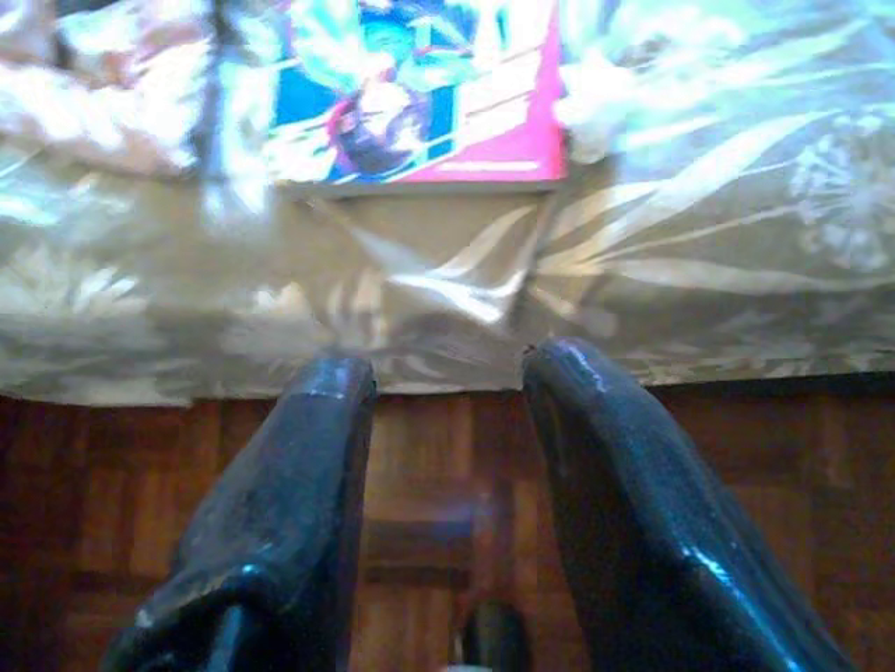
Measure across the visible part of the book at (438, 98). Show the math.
Physical size ≈ 15.8 cm
Edges: (277, 98), (557, 98)
Size in the image = 557 - 277 = 280 px
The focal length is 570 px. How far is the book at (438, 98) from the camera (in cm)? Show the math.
Depth = focal length * physical size / size in the image = 570 * 15.8 / 280 = 32.2 cm
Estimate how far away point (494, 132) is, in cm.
30.6
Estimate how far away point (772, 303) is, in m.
0.353
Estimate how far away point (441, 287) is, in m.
0.341
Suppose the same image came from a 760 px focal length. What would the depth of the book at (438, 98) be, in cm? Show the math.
Depth = focal length * physical size / size in the image = 760 * 15.8 / 280 = 42.9 cm
